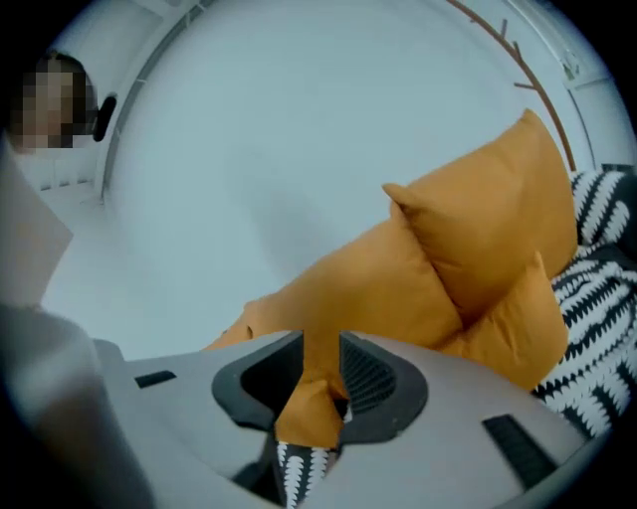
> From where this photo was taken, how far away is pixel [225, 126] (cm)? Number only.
44.4
